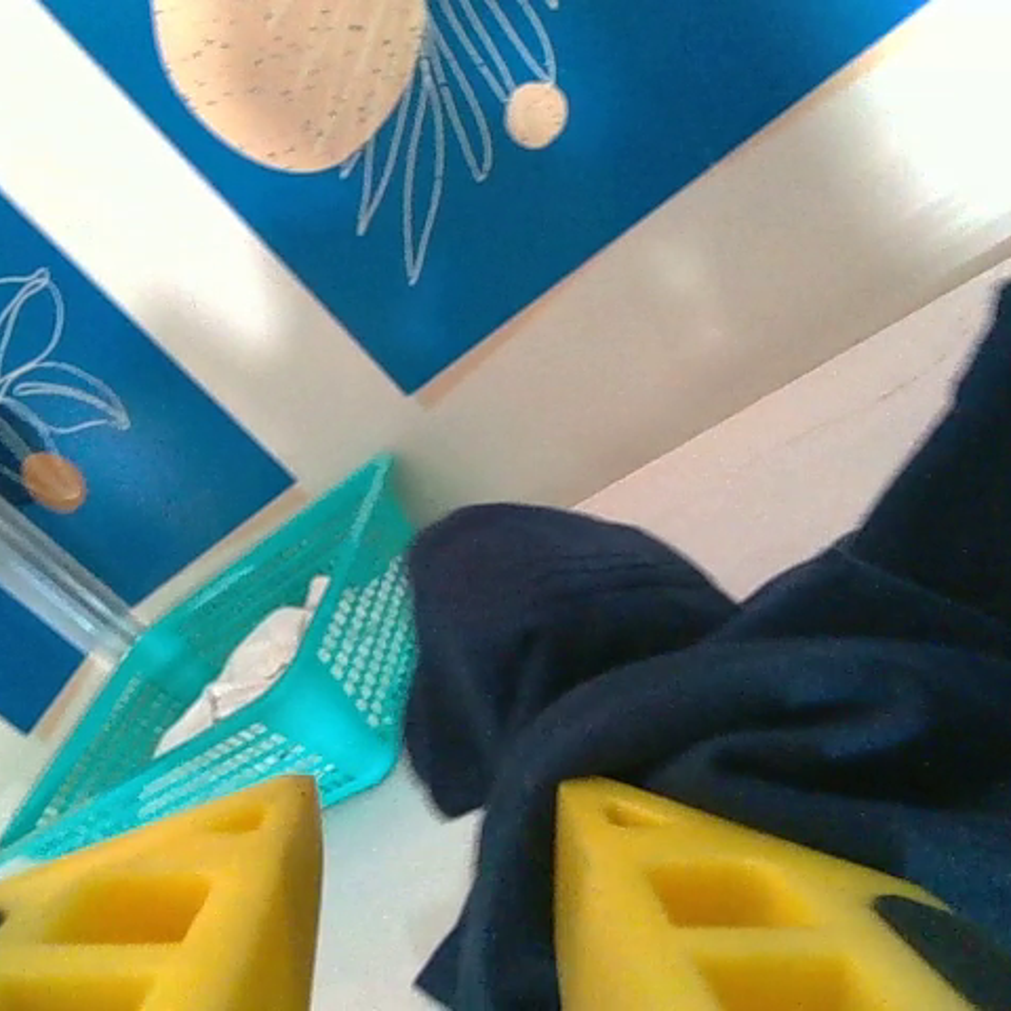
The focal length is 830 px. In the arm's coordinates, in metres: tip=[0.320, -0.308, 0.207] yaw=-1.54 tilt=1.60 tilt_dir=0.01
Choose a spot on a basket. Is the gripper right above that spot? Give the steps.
Basket: at (268, 738)
Where the gripper would land: (488, 866)
Gap right in the image: about -0.211 m
Gap up in the image: about 0.292 m
Image right, in the arm's axes = (cos(yaw), sin(yaw)) = (cos(-1.54), sin(-1.54)) = (0.031, -1.000)
Image up, in the arm's axes = (-sin(yaw), cos(yaw)) = (1.000, 0.031)
Move = gap right * image right + gap up * image up = -0.211 * (0.031, -1.000) + 0.292 * (1.000, 0.031) = (0.285, 0.220) m
New position = tip + move = (0.320, -0.308) + (0.285, 0.220) = (0.605, -0.088) m
Length of the move = sqrt(0.285^2 + 0.220^2) = 0.360 m
Lined up (within 0.02 m)? 0.360 >= 0.02, so no
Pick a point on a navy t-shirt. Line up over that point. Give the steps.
Navy t-shirt: at (752, 696)
Where the gripper would land: (488, 866)
Gap right in the image: about 0.036 m
Gap up in the image: about 0.005 m
Image right, in the arm's axes = (cos(yaw), sin(yaw)) = (cos(-1.54), sin(-1.54)) = (0.031, -1.000)
Image up, in the arm's axes = (-sin(yaw), cos(yaw)) = (1.000, 0.031)
Move = gap right * image right + gap up * image up = 0.036 * (0.031, -1.000) + 0.005 * (1.000, 0.031) = (0.006, -0.036) m
New position = tip + move = (0.320, -0.308) + (0.006, -0.036) = (0.326, -0.344) m
Length of the move = sqrt(0.006^2 + (-0.036)^2) = 0.036 m
Lined up to begin with (within 0.02 m)? 0.036 >= 0.02, so no
